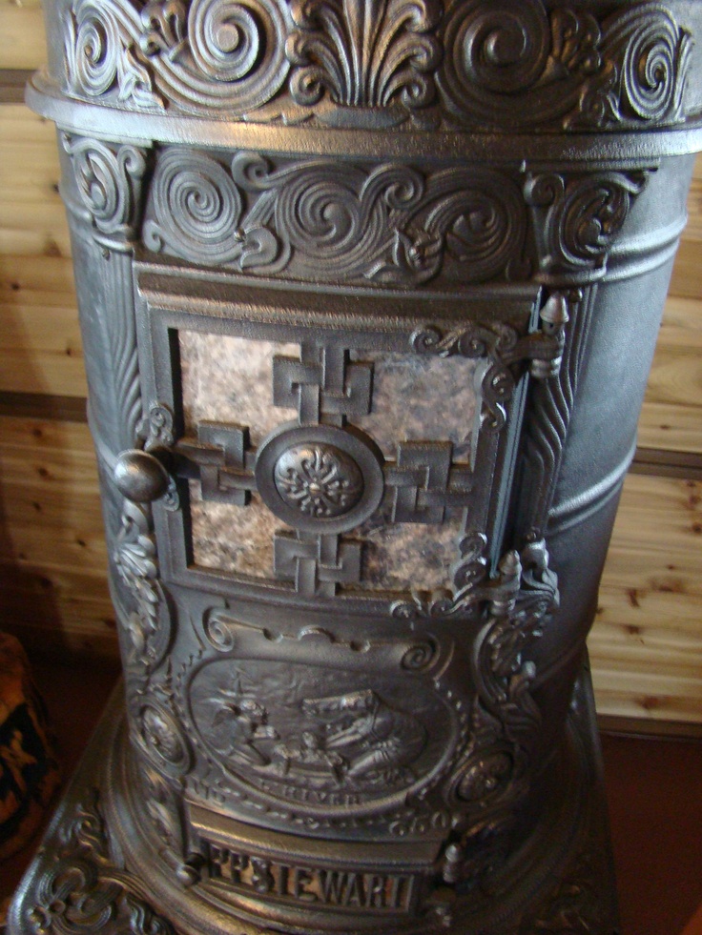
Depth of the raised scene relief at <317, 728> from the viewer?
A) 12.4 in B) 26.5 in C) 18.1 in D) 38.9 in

D

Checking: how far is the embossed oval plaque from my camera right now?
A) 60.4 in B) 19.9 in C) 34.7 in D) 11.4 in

C

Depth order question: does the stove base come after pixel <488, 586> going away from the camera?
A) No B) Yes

B

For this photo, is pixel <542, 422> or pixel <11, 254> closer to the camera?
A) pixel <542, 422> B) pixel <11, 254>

A

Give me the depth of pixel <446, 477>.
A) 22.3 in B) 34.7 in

B

